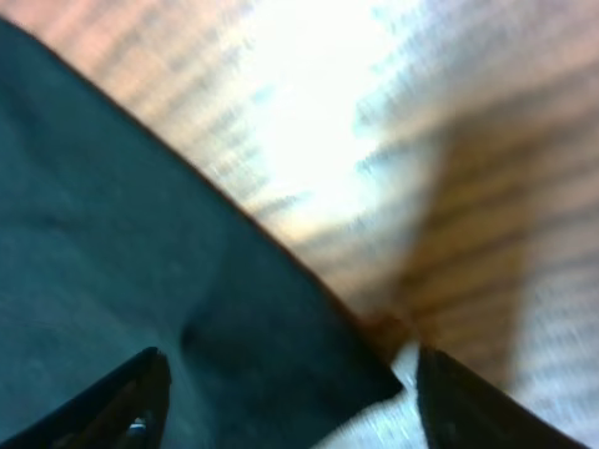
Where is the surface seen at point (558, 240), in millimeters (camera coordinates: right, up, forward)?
(54, -3, 85)

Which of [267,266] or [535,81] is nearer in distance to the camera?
[535,81]

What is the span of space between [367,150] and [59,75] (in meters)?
0.08

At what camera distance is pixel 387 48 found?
8.4cm

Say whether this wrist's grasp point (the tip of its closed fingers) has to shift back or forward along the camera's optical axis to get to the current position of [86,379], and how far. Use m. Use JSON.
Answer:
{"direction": "forward", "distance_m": 0.030}

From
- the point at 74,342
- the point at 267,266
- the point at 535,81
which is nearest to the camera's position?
the point at 535,81

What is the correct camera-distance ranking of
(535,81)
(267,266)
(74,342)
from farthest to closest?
(74,342) > (267,266) > (535,81)

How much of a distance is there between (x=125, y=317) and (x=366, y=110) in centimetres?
8.6

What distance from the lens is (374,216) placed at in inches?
3.66

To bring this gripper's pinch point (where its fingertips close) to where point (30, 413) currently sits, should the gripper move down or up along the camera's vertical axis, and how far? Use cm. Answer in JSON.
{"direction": "down", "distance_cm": 3.0}

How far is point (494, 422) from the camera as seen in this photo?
61mm

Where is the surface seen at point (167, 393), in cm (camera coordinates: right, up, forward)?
(-3.1, -4.0, 9.5)

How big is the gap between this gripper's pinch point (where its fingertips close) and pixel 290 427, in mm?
25

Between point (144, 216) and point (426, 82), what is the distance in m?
0.07

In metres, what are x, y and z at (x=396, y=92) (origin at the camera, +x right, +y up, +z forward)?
(0.020, 0.028, 0.086)

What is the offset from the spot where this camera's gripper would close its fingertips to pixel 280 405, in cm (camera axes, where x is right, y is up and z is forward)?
(-0.3, -1.4, 1.3)

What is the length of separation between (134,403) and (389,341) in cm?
5.8

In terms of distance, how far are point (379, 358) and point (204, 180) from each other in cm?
6.3

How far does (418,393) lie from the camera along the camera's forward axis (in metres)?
0.10

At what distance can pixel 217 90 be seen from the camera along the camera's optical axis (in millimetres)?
95

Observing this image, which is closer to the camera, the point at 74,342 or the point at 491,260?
the point at 491,260

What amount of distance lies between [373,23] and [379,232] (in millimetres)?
45

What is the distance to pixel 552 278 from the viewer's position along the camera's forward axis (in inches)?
3.41

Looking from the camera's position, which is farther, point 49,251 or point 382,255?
point 49,251

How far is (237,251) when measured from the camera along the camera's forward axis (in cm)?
10.1

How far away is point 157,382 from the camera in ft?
0.29

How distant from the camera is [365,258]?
96 millimetres
